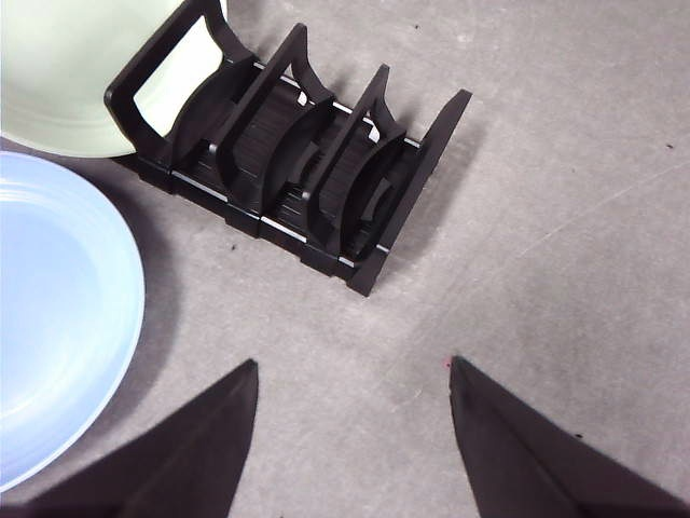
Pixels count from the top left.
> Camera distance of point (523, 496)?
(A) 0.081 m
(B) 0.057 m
A
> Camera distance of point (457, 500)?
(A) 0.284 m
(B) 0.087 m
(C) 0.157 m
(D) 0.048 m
A
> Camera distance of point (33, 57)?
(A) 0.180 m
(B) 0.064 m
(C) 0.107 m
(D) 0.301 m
D
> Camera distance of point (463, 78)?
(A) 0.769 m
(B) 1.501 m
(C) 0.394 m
C
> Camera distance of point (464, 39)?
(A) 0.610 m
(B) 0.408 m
B
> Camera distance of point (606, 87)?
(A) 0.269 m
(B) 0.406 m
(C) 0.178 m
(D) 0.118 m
B
